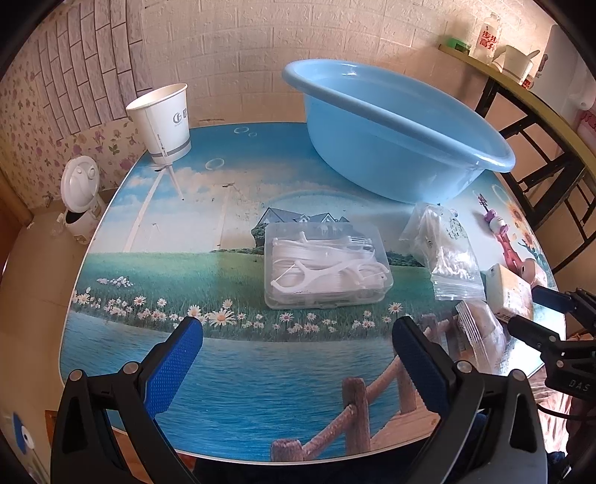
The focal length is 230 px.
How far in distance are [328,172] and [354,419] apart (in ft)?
0.702

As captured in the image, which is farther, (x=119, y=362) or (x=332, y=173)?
(x=332, y=173)

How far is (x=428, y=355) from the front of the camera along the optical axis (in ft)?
0.234

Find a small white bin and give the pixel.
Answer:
(80, 197)

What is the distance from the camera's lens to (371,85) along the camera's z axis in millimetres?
252

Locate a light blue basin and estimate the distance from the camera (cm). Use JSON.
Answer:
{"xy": [395, 149], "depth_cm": 14.0}

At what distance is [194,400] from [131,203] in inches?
7.79

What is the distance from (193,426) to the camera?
9.7cm

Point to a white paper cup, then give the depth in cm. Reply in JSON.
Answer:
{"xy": [164, 119], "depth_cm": 17.9}

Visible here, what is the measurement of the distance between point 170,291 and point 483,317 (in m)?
0.218

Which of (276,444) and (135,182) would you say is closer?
(276,444)

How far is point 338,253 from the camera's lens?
147 mm

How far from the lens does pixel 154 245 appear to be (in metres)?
0.164

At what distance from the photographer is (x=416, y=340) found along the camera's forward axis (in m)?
0.083

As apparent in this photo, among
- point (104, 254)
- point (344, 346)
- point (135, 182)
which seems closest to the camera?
point (344, 346)

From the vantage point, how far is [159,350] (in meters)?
0.074

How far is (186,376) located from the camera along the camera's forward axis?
114 mm

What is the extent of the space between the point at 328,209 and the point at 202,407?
0.582ft

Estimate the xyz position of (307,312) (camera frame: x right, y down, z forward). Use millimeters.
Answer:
(7, 38, 144)

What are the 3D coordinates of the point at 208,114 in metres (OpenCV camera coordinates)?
(-0.296, -0.458, 0.619)
